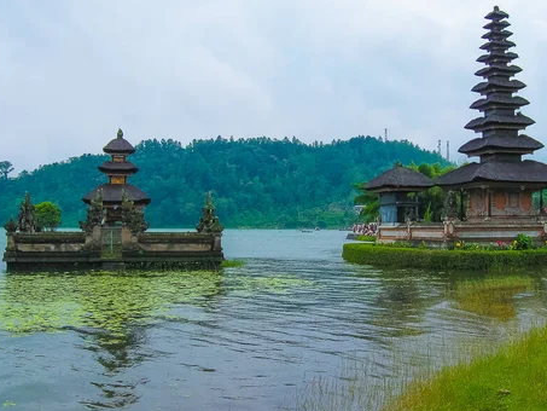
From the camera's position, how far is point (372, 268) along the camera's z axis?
131 feet

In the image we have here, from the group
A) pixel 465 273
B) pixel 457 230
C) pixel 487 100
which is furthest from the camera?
pixel 487 100

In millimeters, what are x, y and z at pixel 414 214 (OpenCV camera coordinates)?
(10707, 689, 49767)

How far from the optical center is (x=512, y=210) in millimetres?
45977

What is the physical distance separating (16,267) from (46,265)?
68.8 inches

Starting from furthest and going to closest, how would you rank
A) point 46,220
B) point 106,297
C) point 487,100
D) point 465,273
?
point 46,220 > point 487,100 > point 465,273 > point 106,297

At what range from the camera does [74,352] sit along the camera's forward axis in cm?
1515

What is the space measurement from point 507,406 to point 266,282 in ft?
76.3

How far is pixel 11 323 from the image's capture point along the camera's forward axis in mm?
19125

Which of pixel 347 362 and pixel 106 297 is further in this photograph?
pixel 106 297

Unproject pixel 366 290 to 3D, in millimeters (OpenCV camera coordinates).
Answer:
(3938, 3605, 27871)

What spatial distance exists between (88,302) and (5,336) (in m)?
6.27

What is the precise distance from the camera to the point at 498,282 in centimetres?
2898

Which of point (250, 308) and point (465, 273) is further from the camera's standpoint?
point (465, 273)

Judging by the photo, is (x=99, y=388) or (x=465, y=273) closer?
(x=99, y=388)

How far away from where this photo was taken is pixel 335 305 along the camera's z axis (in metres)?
23.5

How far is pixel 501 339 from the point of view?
1551 centimetres

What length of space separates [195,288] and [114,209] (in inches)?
852

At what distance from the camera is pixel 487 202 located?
151ft

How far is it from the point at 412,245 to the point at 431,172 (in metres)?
28.5

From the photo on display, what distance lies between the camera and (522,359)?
12057 millimetres

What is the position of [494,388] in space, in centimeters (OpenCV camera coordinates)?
(353, 292, 1047)

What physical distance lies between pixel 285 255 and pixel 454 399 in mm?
49903
